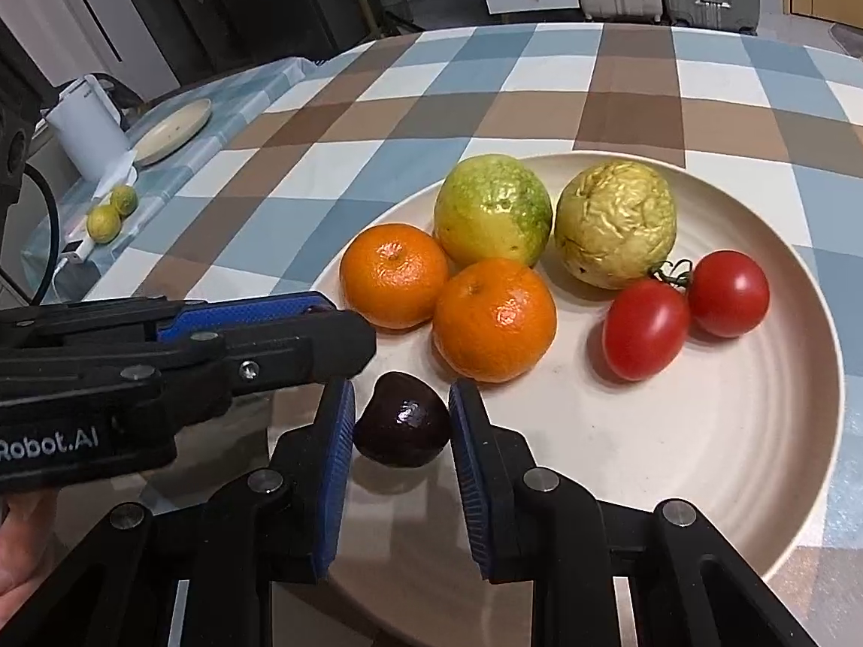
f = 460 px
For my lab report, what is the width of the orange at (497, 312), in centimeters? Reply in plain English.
I'd put it at 4.2 cm.
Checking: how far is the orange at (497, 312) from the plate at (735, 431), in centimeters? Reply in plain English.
That's roughly 9.2 cm.
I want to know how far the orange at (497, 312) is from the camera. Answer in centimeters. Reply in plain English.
The camera is 14.4 cm from the orange at (497, 312).
